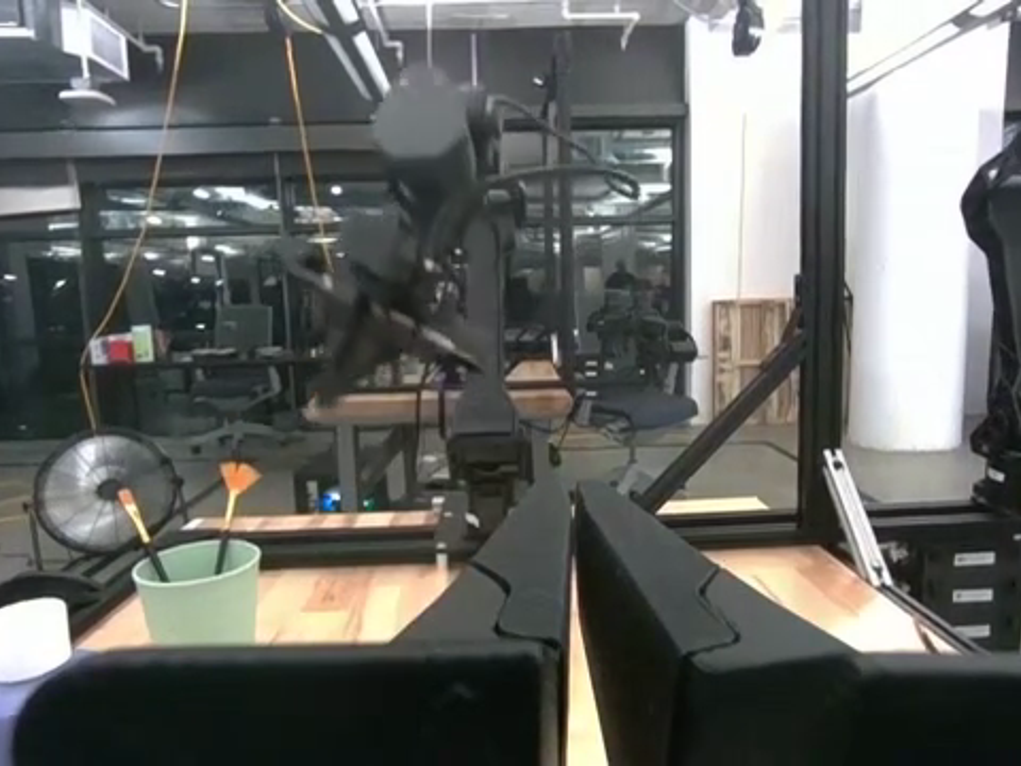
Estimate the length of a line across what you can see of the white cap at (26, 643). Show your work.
True size ~ 2.9 cm
Opposite edges: (21, 603), (31, 677)
Apparent size = sqrt((31 - 21)**2 + (677 - 603)**2) = 75 px
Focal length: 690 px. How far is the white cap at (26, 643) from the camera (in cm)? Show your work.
Distance from the camera = focal length * true size / apparent size = 690 * 2.9 / 75 = 26.7 cm
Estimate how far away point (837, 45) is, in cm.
68.9
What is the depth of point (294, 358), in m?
4.085
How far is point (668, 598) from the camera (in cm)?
6.9
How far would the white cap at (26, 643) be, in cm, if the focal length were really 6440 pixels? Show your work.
Distance from the camera = focal length * true size / apparent size = 6440 * 2.9 / 75 = 249.0 cm
